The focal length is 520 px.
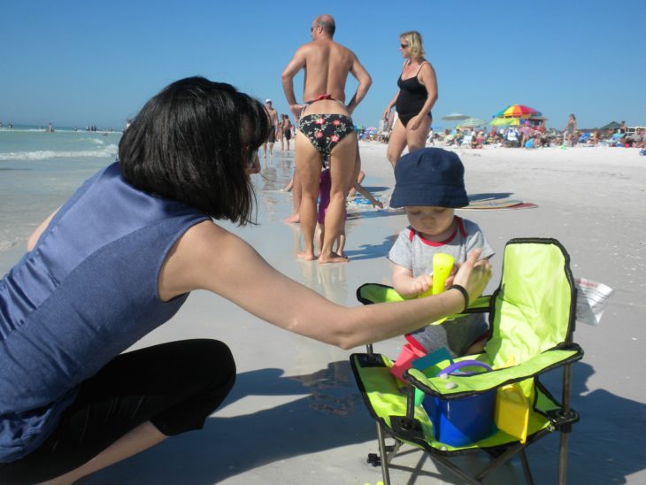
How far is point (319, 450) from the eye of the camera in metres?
2.02

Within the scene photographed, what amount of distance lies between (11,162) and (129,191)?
20.0 metres

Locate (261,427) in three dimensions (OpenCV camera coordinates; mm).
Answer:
(-257, 772, 2186)

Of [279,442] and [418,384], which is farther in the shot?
[279,442]

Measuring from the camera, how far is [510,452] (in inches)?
61.4

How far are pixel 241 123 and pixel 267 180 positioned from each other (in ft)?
32.6

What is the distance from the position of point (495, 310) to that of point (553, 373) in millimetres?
665

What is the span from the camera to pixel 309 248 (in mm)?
4613

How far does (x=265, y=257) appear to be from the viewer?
469cm

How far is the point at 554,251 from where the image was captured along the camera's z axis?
1.97 metres

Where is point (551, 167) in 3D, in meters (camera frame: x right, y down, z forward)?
(6.88, -2.25, 15.70)

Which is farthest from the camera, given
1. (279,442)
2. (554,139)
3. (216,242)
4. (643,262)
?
(554,139)

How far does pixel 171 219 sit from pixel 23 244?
4.26 m

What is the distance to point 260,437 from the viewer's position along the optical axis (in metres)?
2.11

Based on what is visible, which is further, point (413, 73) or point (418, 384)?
point (413, 73)

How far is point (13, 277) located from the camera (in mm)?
1566

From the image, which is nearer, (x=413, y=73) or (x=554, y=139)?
(x=413, y=73)

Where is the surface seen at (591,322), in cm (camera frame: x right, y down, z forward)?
(87, 26, 170)

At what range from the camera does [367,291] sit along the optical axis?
222cm

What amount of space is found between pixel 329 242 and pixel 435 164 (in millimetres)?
2305

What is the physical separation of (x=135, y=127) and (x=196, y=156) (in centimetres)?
22

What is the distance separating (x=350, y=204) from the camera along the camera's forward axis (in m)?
7.88

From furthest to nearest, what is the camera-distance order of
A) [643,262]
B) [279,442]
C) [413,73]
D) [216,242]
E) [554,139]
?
[554,139] > [413,73] > [643,262] > [279,442] > [216,242]
